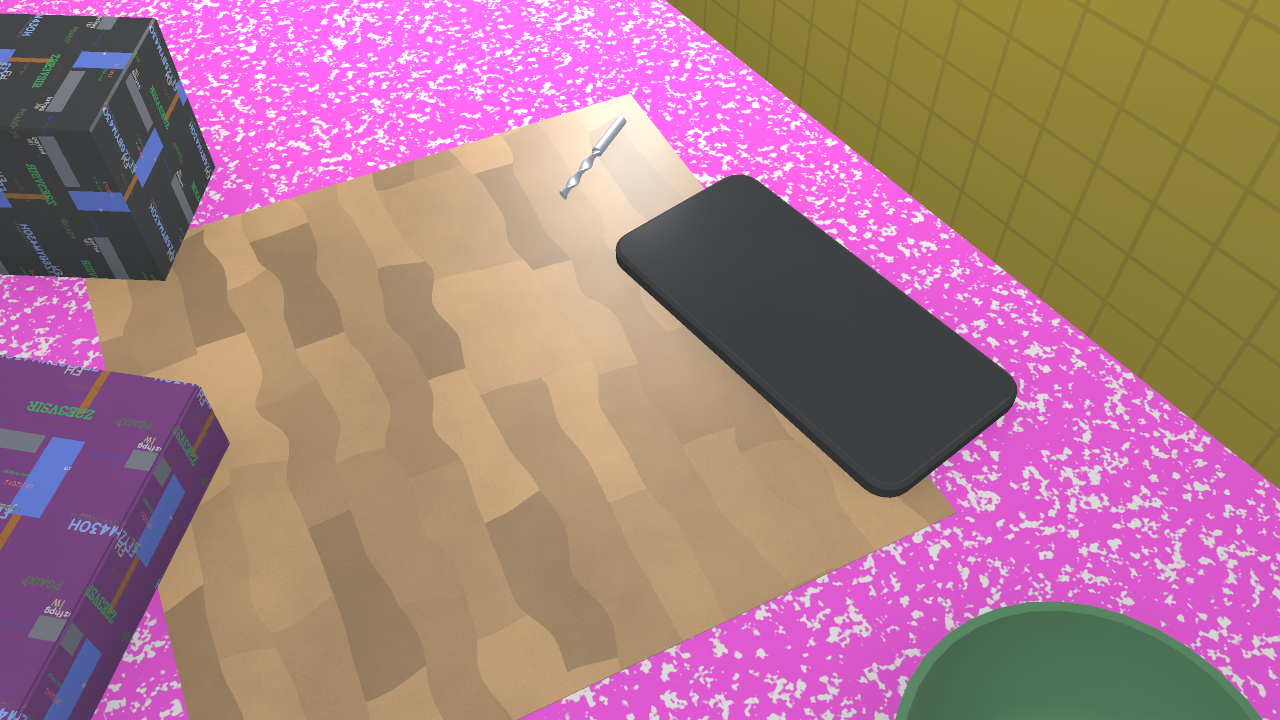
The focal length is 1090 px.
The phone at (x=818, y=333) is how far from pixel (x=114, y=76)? 28.0 centimetres
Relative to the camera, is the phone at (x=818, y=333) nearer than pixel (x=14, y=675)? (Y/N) N
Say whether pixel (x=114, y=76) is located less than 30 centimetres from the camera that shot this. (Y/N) N
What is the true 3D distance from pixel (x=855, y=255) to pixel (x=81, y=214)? 30.3 centimetres
